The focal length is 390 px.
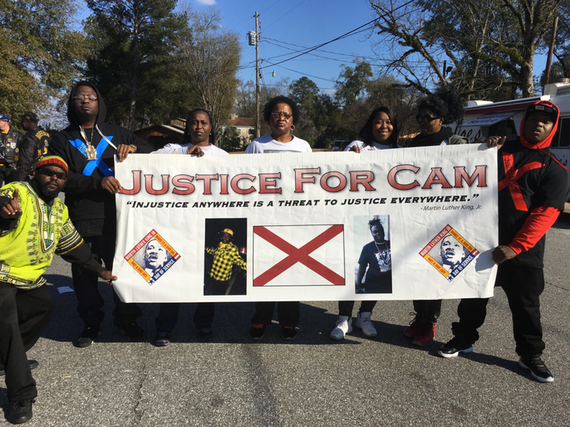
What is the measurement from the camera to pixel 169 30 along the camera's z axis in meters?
33.1

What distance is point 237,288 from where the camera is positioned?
315 cm

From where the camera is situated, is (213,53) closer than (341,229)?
No

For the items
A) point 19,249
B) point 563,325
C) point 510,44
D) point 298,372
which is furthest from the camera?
point 510,44

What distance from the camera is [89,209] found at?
3216 millimetres

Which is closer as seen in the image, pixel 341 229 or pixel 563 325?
pixel 341 229

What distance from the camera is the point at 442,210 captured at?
10.3ft

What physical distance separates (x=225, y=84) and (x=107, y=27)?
10844 millimetres

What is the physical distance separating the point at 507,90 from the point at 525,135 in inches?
928

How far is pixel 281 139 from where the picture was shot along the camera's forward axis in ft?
11.6

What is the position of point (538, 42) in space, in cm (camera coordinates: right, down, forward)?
(1237, -837, 1924)

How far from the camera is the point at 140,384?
9.19ft

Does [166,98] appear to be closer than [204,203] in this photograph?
No

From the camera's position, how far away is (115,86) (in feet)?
113

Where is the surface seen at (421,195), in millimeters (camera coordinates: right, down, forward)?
(1089, -141, 3148)

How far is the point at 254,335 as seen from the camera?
351cm

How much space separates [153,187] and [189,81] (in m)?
34.8

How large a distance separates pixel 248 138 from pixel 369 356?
161 ft

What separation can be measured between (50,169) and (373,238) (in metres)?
2.38

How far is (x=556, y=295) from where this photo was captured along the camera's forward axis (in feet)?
15.3

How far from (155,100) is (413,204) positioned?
1425 inches

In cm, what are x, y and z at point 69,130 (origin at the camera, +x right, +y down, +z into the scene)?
(-183, -71, 333)

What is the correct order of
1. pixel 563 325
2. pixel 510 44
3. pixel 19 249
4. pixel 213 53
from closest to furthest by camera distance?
pixel 19 249 < pixel 563 325 < pixel 510 44 < pixel 213 53
